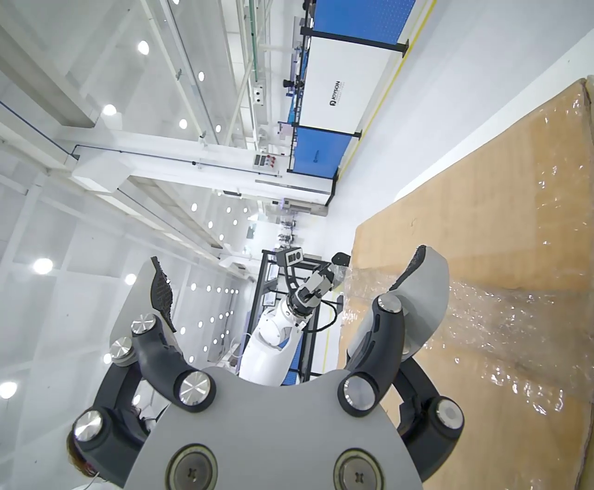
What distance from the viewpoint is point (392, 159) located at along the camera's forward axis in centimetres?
223.9

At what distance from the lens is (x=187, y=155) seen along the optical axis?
4.149m

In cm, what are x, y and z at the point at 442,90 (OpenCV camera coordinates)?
(112.9, -105.0, 147.9)

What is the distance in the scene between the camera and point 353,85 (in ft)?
9.356

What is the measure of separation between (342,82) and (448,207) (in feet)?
11.227

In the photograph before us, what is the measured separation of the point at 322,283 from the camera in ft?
1.514

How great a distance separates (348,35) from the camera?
7.459 ft

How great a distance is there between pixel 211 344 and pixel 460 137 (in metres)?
7.036

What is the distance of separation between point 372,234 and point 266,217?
581.5 cm

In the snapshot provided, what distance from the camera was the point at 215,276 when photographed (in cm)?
660.0

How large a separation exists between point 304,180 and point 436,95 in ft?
9.830

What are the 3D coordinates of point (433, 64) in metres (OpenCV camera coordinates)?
(1.187, -1.378, 1.635)

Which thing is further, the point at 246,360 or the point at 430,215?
the point at 246,360

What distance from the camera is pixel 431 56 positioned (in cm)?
166.7

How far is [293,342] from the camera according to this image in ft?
1.698

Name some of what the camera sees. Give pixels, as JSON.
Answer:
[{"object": "taped cardboard", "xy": [511, 279]}]

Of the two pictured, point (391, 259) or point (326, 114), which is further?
point (326, 114)

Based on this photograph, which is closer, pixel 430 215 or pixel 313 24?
pixel 430 215
